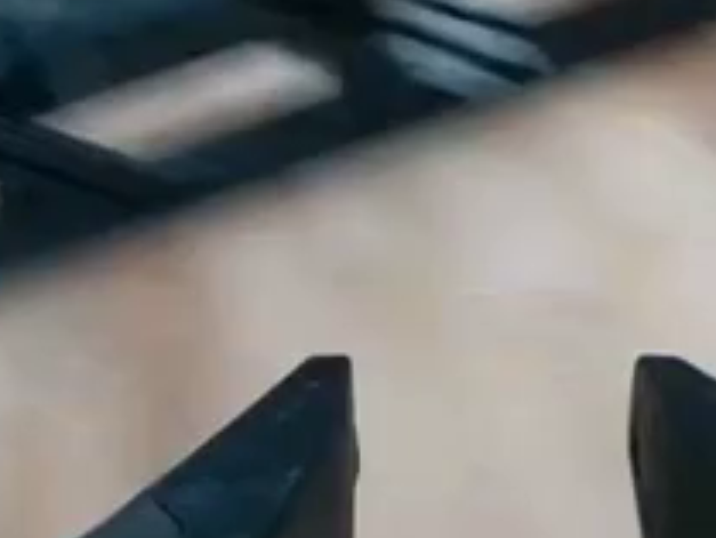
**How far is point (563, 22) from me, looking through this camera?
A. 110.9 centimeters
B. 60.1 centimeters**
B

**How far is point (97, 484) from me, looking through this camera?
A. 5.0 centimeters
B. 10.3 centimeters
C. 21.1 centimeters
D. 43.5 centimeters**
D

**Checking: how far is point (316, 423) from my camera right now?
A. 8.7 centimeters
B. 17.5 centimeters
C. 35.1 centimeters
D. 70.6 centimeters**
A

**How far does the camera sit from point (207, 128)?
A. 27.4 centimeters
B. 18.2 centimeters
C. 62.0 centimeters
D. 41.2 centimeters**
C

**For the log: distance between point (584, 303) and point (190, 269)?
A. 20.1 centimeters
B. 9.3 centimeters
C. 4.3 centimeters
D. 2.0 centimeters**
A

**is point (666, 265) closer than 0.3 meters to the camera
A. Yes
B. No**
B

